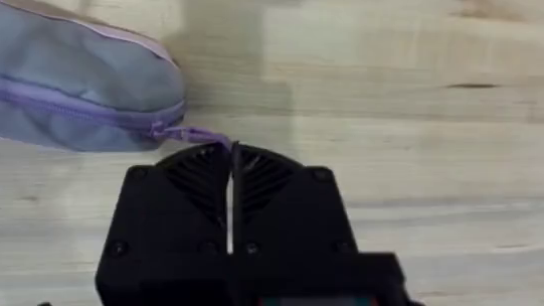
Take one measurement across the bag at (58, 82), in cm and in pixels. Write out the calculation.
Real size ~ 8.1 cm
Opposite edges: (43, 144), (74, 19)
Apparent size = sqrt((74 - 43)**2 + (144 - 19)**2) = 129 px
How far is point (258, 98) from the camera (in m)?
0.300
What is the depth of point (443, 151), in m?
0.351
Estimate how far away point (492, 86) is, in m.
0.339
